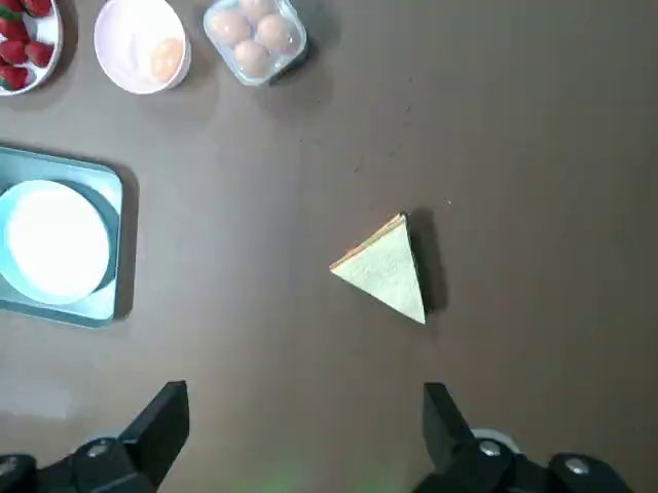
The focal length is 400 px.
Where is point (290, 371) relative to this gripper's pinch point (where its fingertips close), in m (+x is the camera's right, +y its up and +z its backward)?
(-0.053, -0.135, -0.456)

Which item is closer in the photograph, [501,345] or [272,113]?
[272,113]

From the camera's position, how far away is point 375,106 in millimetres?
523

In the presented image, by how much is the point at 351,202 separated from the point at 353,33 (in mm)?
217

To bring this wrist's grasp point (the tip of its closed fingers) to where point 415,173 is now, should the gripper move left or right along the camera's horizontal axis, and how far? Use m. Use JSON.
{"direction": "right", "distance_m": 0.124}

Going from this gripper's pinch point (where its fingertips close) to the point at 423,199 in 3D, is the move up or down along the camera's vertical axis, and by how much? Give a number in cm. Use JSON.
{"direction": "up", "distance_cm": 12.1}

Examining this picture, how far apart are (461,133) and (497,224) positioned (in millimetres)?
133

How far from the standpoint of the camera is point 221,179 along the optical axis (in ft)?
1.838

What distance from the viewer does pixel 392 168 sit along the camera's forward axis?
0.538 metres

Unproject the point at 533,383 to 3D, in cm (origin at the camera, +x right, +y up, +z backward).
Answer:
(29.8, -19.9, -58.1)

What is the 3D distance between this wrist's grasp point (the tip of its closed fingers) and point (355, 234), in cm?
41.4

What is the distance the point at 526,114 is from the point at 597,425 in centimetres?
46.4

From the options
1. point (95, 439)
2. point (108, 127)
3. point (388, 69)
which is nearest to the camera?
point (388, 69)

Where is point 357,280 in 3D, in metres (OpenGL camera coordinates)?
(0.035, -0.043, -0.524)

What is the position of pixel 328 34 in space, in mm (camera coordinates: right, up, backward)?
(-2, 276, -510)

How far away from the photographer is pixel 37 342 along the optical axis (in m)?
0.639

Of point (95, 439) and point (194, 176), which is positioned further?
point (95, 439)

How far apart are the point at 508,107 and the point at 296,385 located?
0.496 metres

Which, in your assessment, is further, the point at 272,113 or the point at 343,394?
the point at 343,394

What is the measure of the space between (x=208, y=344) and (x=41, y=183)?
1.079 feet

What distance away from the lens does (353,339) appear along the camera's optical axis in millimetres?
592

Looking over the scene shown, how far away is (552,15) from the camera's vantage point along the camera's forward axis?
483 mm

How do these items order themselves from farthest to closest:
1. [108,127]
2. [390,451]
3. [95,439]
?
[95,439] → [390,451] → [108,127]

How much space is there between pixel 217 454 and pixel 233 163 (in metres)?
0.473

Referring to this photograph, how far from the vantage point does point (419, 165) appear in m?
0.534

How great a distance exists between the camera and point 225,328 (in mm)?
606

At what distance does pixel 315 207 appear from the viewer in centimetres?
55.8
